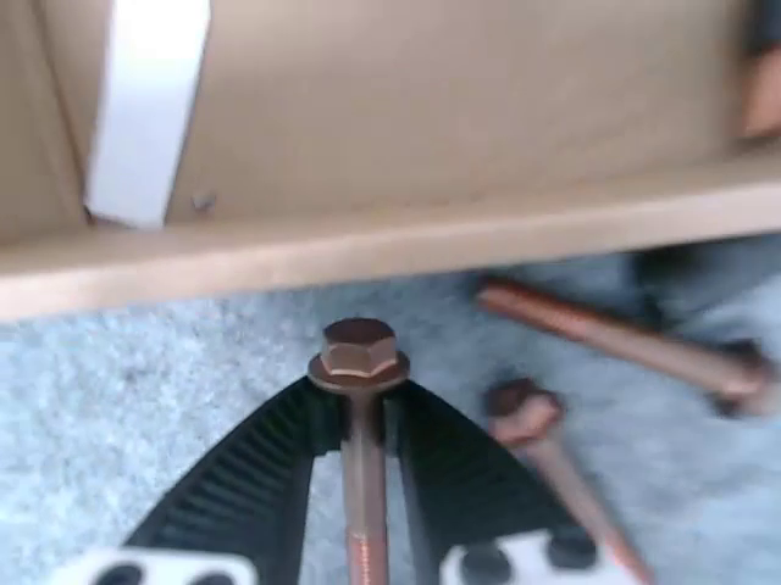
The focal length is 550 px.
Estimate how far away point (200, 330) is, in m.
0.136
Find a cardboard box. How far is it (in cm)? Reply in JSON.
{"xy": [365, 249], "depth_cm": 6.6}
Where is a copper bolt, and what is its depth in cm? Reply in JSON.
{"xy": [358, 357], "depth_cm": 10.8}
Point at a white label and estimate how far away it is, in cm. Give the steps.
Location: (147, 109)
Edge pixels: (98, 102), (189, 116)
Apparent span = √((189 - 98)² + (116 - 102)²) = 92 px
Real span ≈ 2.1 cm
Distance = focal length · real span / apparent span = 550 · 2.1 / 92 = 12.6 cm
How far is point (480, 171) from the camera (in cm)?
12.9
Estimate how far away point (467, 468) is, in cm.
9.4
